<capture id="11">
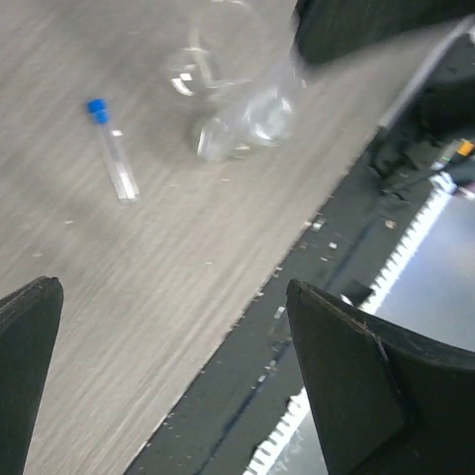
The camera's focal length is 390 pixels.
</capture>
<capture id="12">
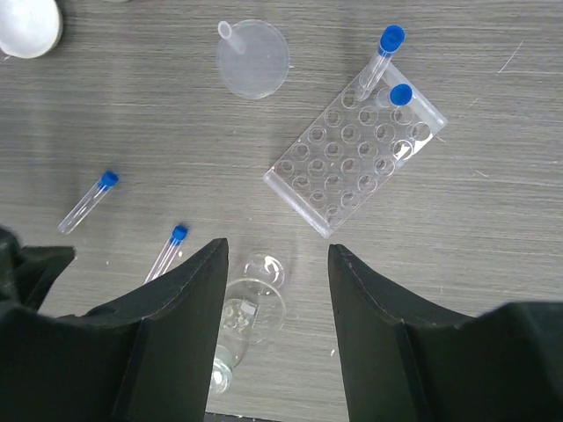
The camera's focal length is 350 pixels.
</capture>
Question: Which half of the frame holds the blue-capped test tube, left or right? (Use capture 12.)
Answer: left

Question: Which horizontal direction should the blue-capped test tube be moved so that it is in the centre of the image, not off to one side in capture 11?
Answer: right

